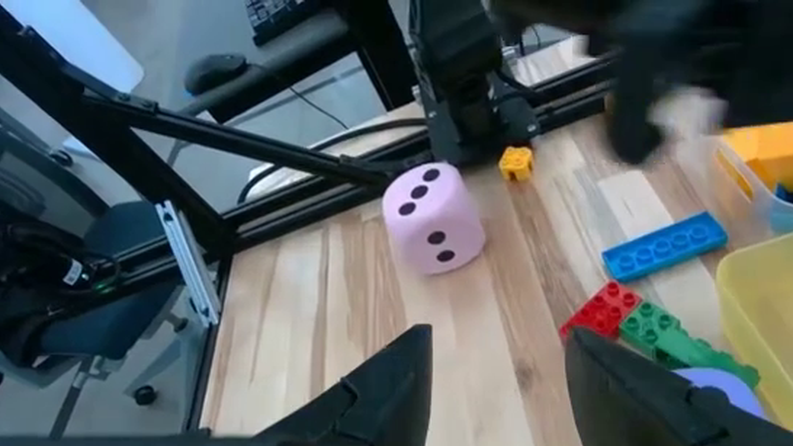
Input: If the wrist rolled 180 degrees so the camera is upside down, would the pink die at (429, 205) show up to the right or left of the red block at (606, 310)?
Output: right
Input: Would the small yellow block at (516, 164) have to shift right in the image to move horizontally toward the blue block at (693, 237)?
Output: yes
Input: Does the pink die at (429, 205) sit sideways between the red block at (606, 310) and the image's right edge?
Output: no
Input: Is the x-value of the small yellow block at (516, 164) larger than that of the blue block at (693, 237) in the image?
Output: no
